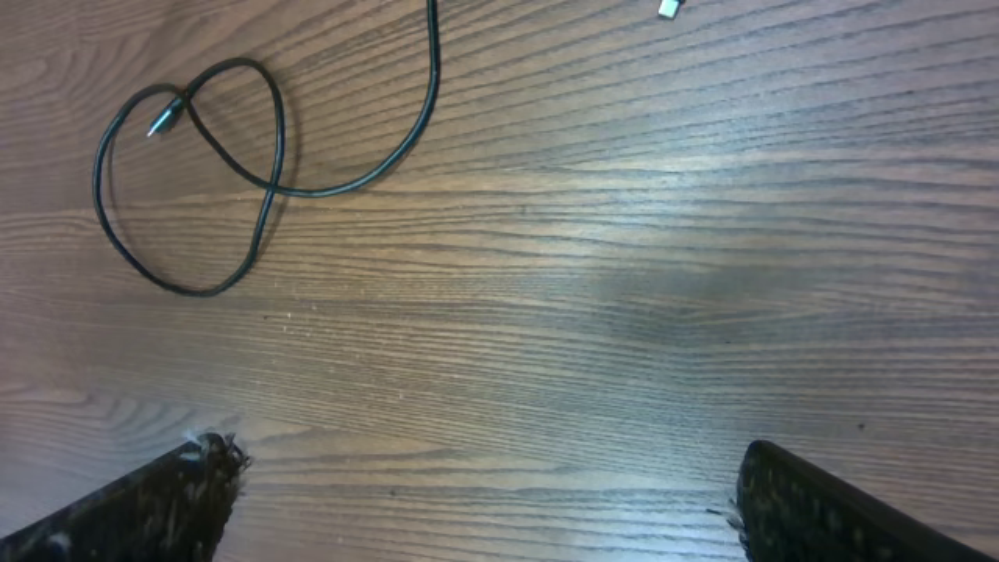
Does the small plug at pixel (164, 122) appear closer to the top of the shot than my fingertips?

Yes.

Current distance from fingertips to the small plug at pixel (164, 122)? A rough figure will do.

The distance from the fingertips to the small plug at pixel (164, 122) is 15 inches.

